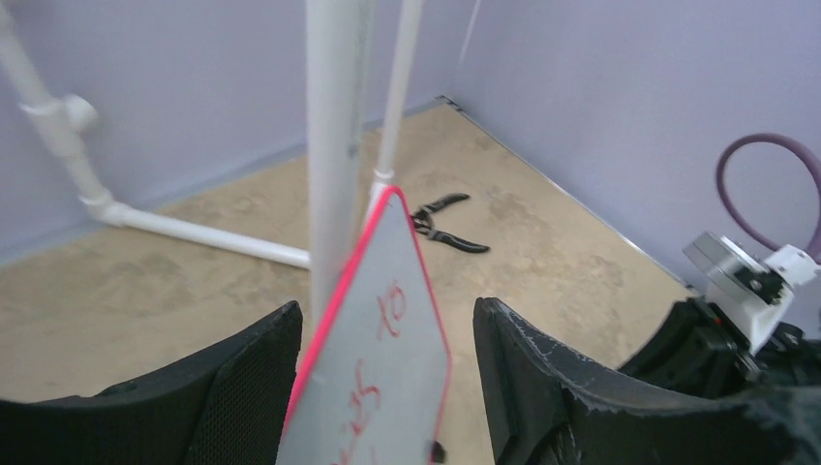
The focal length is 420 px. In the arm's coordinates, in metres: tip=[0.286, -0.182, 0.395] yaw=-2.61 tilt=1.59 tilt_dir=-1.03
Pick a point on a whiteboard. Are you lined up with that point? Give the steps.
Whiteboard: pixel (363, 418)
Spot straight below the gripper: (355, 441)
Gap right in the image ≈ 0.005 m
Gap up in the image ≈ 0.017 m
Image right, in the arm's axes = (cos(yaw), sin(yaw)) = (cos(-2.61), sin(-2.61)) = (-0.862, -0.507)
Image up, in the arm's axes = (-sin(yaw), cos(yaw)) = (0.507, -0.862)
Move = gap right × image right + gap up × image up = 0.005 × (-0.862, -0.507) + 0.017 × (0.507, -0.862) = (0.004, -0.017) m
Target = tip + move = (0.286, -0.182) + (0.004, -0.017) = (0.290, -0.199) m
Distance to move = √(0.004² + (-0.017)²) = 0.017 m
Lined up (within 0.02 m)? 0.017 < 0.02, so yes
